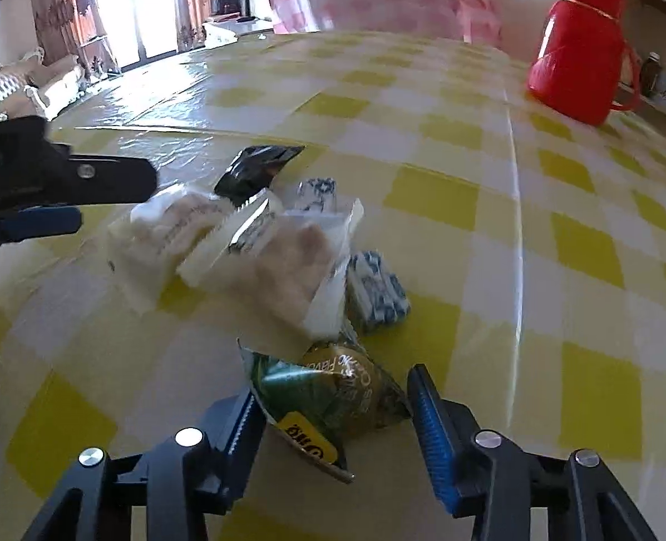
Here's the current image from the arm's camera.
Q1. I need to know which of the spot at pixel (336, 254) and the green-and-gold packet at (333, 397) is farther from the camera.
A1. The spot at pixel (336, 254)

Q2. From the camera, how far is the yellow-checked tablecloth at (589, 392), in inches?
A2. 4.6 inches

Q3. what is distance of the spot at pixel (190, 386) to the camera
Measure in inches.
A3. 4.8 inches

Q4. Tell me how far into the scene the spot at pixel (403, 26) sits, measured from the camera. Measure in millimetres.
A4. 839 millimetres

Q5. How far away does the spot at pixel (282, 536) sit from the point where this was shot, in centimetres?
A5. 8.7 centimetres

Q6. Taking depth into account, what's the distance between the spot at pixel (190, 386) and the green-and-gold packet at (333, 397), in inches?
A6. 2.6 inches

